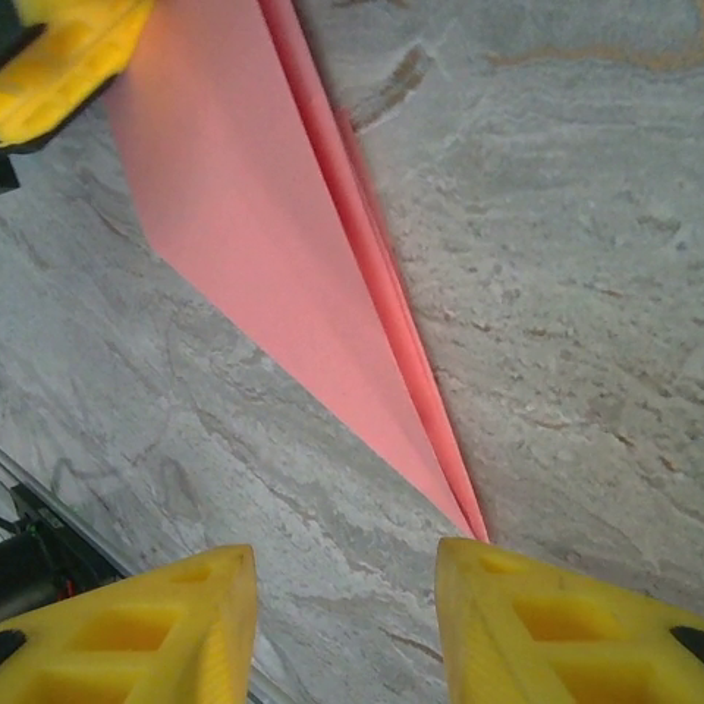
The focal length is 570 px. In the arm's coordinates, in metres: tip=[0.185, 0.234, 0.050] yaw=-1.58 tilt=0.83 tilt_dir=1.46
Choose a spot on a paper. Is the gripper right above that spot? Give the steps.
Paper: at (253, 198)
Where the gripper would land: (478, 481)
Offset right in the image ≈ -0.066 m
Offset up in the image ≈ 0.051 m
Image right, in the arm's axes = (cos(yaw), sin(yaw)) = (cos(-1.58), sin(-1.58)) = (-0.009, -1.000)
Image up, in the arm's axes = (-sin(yaw), cos(yaw)) = (1.000, -0.009)
Move = offset right · image right + offset up · image up = -0.066 · (-0.009, -1.000) + 0.051 · (1.000, -0.009) = (0.052, 0.066) m
Target = tip + move = (0.185, 0.234) + (0.052, 0.066) = (0.237, 0.300) m
Length of the move = √(0.052² + 0.066²) = 0.084 m
Lined up (within 0.02 m)? 0.084 ≥ 0.02, so no
